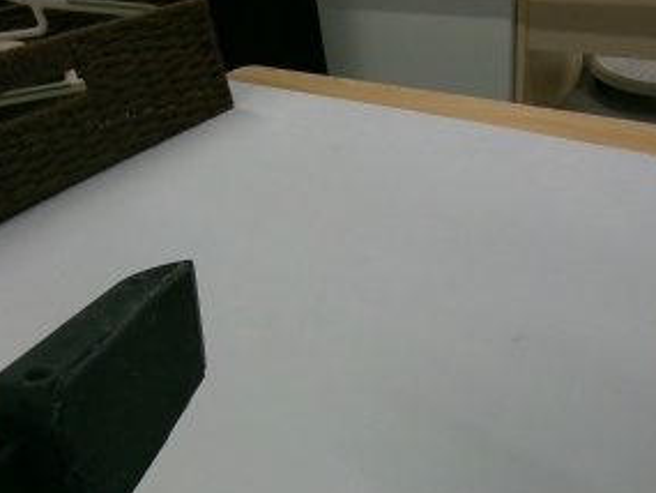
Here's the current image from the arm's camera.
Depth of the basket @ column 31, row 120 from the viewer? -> The depth is 44.4 centimeters.
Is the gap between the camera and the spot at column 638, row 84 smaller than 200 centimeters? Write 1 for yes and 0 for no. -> 1
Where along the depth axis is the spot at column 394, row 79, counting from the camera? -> 173.2 centimeters, roughly.
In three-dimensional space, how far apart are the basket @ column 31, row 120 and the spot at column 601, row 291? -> Roughly 45.4 centimeters.
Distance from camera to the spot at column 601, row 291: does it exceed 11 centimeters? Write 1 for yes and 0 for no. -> 1
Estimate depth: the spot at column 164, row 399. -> Looks like 8.4 centimeters.
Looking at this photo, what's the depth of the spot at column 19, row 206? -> Depth: 45.4 centimeters.
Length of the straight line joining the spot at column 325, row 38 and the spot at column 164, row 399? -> roughly 191.4 centimeters
